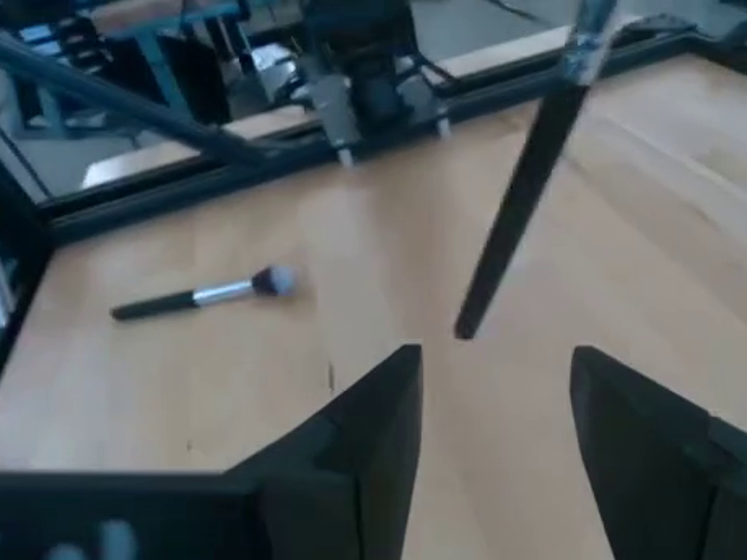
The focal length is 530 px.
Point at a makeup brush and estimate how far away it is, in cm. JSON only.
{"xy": [272, 284], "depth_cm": 39.7}
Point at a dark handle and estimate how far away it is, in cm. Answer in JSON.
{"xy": [178, 301], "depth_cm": 40.3}
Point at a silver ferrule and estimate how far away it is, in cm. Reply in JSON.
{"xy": [228, 292], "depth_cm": 40.7}
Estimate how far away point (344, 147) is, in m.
0.539
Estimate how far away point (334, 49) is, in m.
0.499
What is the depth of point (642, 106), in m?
0.548
